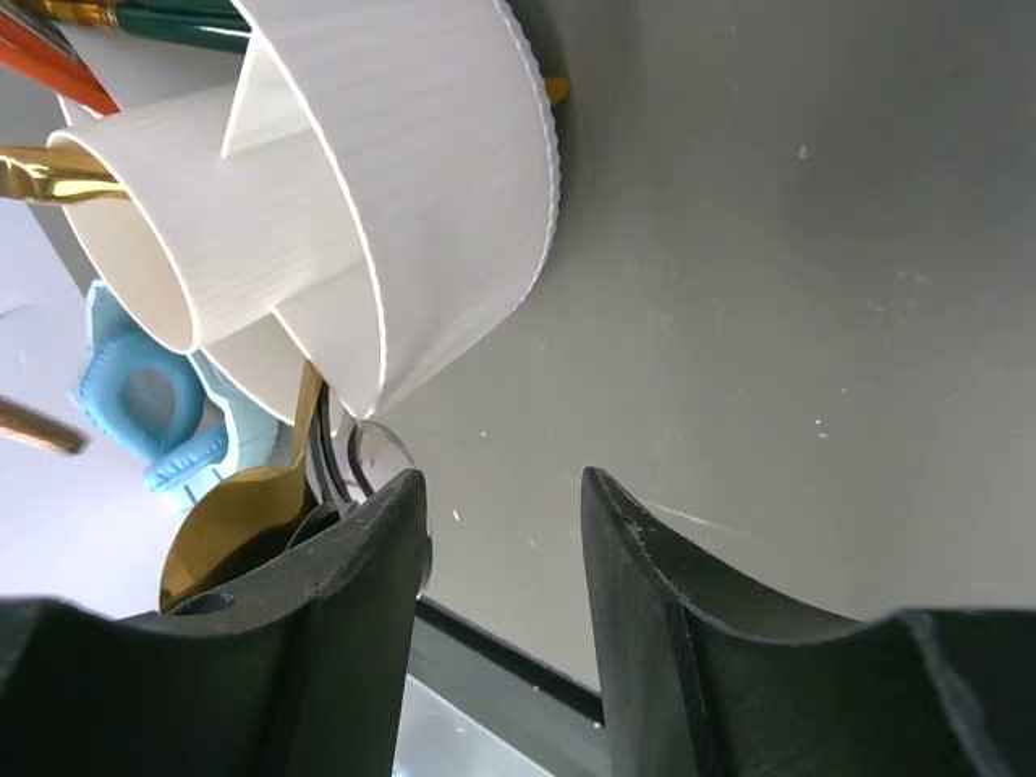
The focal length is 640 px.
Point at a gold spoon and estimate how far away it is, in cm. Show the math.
Location: (44, 177)
Endpoints: (62, 204), (64, 149)
Size in the image = √((64 - 62)² + (204 - 149)²) = 55 px
True size ≈ 1.4 cm
Depth = focal length × true size / size in the image = 640 × 1.4 / 55 = 16.3 cm
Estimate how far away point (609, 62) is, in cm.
18.2
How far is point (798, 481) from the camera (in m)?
0.22
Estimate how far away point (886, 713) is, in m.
0.04
